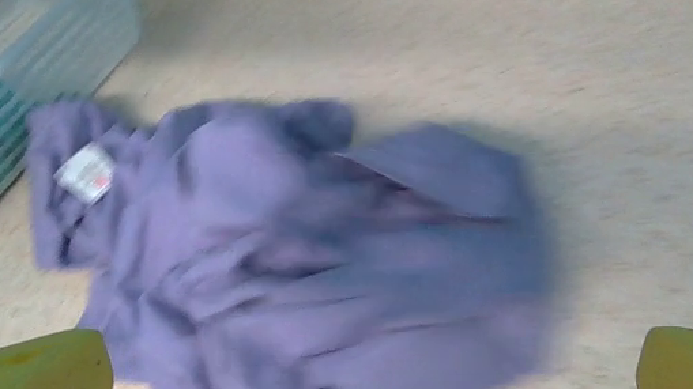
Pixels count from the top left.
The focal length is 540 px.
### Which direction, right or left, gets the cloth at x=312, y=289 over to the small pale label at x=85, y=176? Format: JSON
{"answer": "left"}

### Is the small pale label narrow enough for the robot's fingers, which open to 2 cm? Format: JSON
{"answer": false}

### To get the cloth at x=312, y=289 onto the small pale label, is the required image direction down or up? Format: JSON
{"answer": "up"}

